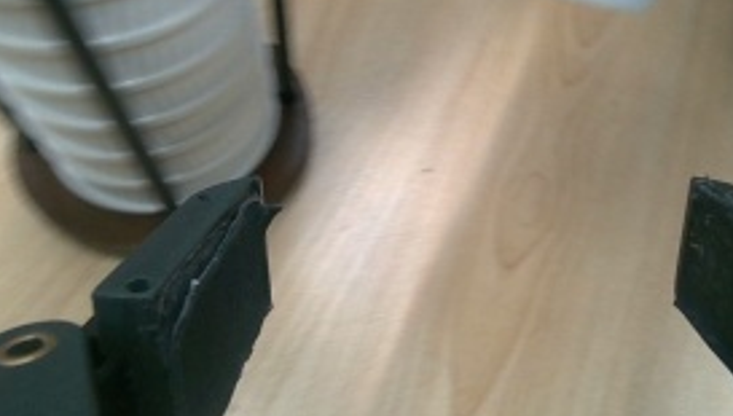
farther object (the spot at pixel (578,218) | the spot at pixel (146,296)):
The spot at pixel (578,218)
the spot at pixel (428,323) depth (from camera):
19.7 cm
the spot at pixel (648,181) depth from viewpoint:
22.8 cm
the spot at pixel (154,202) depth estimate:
19.6 cm
